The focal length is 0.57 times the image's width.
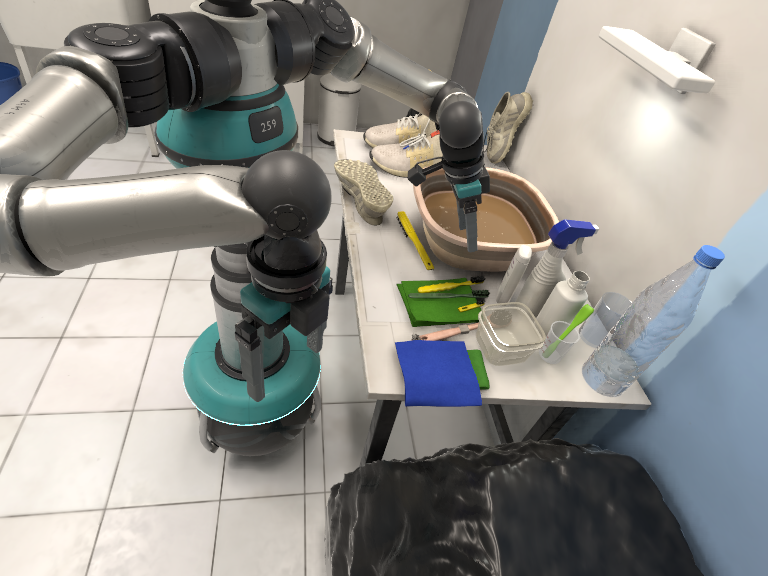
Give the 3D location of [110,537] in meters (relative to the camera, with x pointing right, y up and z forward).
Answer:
(-0.728, -0.664, 1.194)

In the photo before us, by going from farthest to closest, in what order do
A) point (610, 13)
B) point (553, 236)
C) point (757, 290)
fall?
point (610, 13) > point (553, 236) > point (757, 290)

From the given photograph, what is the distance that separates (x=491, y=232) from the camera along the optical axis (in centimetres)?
110.9

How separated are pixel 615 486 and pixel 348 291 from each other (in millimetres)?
1333

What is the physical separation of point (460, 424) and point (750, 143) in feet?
3.88

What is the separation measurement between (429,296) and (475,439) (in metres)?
0.81

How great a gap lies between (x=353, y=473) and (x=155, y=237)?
33.56 inches

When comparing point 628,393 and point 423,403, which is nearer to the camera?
point 423,403

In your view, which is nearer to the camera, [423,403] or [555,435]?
[423,403]

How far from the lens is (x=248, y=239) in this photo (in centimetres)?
34.4

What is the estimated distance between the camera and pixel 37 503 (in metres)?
1.22

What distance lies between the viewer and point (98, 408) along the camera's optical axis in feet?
4.71

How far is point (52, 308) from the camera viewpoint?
167.6 centimetres

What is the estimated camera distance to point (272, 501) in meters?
1.32

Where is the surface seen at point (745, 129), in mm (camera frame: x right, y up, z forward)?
(568, 249, 706)

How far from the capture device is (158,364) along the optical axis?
5.180ft

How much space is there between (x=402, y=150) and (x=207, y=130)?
0.73 m

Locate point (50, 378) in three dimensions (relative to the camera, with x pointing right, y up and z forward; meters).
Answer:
(-1.101, -0.299, 1.482)

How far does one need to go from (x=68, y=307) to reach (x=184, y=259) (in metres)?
0.46

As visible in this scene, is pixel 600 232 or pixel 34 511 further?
pixel 34 511

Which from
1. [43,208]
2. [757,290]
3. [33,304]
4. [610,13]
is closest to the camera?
[43,208]

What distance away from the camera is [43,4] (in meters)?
1.91

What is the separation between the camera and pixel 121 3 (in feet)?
6.38
